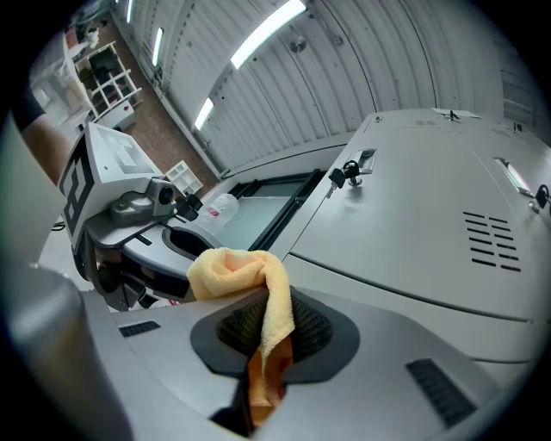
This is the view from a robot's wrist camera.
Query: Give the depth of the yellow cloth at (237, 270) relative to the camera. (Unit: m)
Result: 0.101
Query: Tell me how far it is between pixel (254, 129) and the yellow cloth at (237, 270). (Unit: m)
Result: 3.298
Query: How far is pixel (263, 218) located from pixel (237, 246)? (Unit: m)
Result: 0.582
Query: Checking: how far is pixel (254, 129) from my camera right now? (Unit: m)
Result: 2.591
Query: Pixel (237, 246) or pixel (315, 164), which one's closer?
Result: pixel (237, 246)
